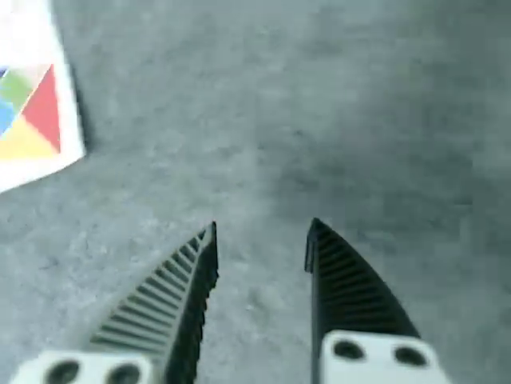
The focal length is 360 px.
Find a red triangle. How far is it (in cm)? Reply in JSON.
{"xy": [40, 112], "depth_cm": 17.1}
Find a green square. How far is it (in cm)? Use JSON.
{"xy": [14, 90], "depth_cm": 17.0}
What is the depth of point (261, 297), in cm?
17.6
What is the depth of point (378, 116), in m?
0.156
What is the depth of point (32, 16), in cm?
16.4
